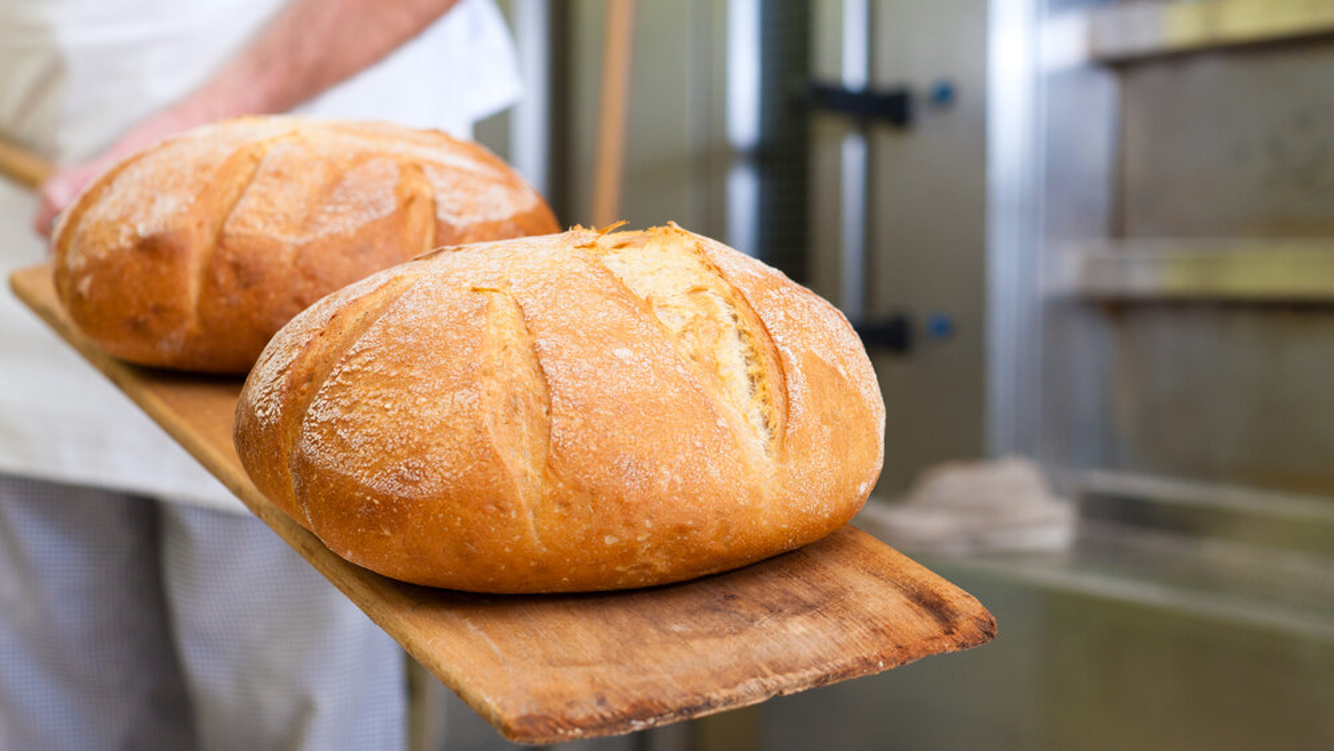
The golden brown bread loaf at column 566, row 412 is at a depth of 0.658 m.
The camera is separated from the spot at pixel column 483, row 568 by 0.657 m.
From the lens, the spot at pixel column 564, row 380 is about 0.661 m away.
